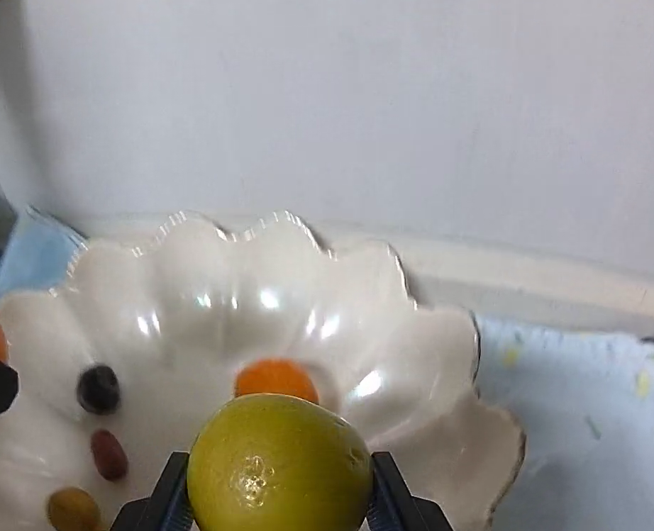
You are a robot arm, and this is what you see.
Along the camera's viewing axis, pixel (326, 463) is 8.6 centimeters out.
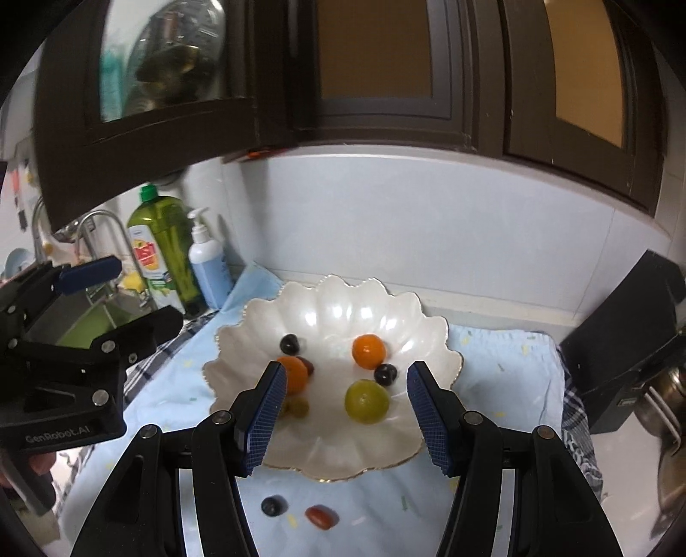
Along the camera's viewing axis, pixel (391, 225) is 34.1 centimeters out.
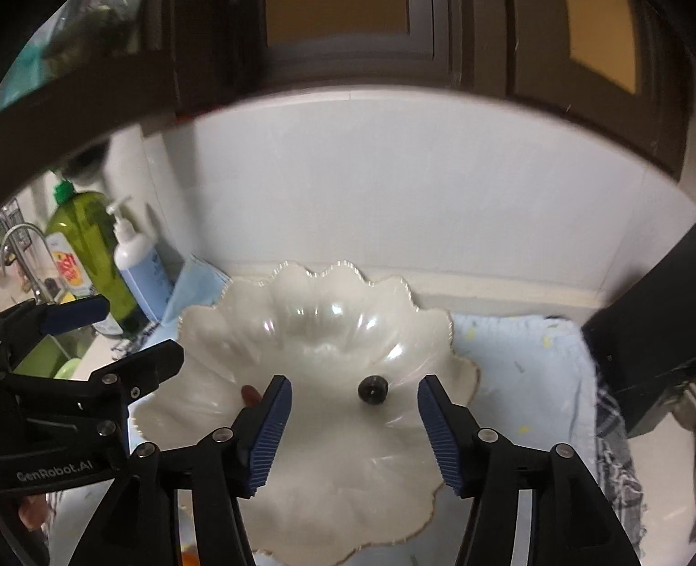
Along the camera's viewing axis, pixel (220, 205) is 29.3 centimeters out.
